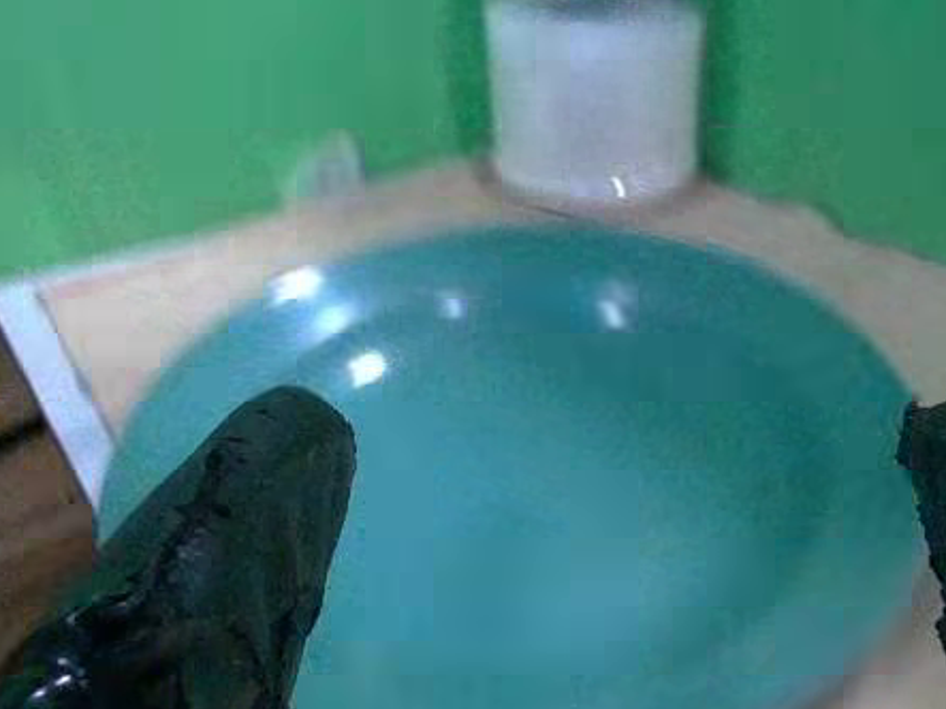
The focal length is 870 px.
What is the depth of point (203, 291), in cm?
36.9
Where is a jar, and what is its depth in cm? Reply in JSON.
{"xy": [596, 5], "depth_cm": 37.0}
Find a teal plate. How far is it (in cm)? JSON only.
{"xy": [628, 532], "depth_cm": 23.7}
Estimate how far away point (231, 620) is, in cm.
6.8
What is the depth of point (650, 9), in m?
0.380
